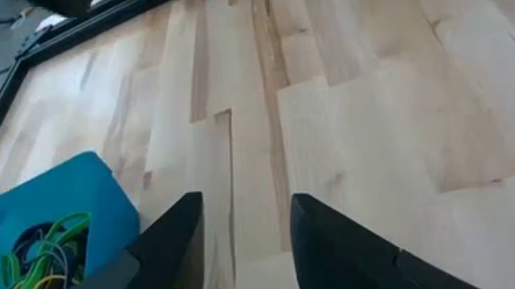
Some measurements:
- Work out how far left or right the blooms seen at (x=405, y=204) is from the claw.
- not in frame
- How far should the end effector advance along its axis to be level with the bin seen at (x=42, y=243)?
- approx. 0.193 m
